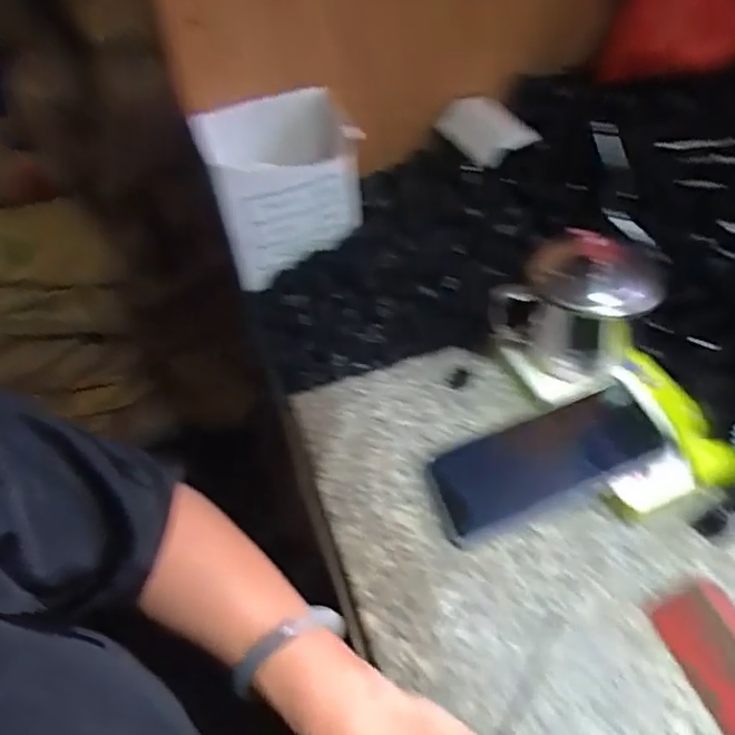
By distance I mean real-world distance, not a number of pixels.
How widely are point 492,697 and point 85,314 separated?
976 mm

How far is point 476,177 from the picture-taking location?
0.619 meters

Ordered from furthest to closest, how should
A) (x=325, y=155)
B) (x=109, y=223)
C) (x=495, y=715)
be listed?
1. (x=109, y=223)
2. (x=325, y=155)
3. (x=495, y=715)

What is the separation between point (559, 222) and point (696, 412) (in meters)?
0.204

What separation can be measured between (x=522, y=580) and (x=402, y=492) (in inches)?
3.95

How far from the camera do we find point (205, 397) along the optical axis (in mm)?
1389

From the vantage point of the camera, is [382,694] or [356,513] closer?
[382,694]

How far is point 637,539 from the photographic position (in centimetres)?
42.9

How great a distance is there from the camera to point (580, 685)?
373 millimetres

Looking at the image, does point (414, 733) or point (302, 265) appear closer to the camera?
point (414, 733)

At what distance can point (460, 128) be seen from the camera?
2.094 ft

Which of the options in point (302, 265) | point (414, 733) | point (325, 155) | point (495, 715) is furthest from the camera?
point (302, 265)

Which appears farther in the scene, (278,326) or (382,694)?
(278,326)

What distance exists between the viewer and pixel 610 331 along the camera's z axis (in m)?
0.534

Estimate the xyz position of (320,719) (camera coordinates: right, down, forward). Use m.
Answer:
(-0.025, 0.183, 0.340)

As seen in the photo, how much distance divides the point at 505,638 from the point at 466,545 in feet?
0.202

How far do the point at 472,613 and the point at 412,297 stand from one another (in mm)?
261

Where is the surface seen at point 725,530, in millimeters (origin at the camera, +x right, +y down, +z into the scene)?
(229, 104, 418)

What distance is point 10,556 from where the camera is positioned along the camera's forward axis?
30.2 cm

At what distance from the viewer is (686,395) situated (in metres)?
0.471

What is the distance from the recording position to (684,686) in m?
0.365

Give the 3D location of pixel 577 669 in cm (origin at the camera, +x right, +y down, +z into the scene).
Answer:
(12.2, 17.5, 37.8)

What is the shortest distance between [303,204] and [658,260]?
0.994ft
